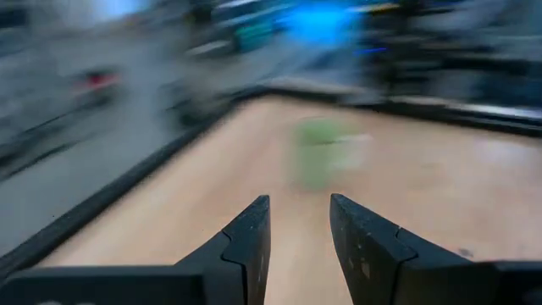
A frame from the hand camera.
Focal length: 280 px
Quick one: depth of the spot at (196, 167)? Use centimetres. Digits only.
51.2
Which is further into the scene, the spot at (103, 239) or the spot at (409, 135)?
spot at (409, 135)
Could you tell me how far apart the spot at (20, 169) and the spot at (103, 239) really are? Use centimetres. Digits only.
230.1
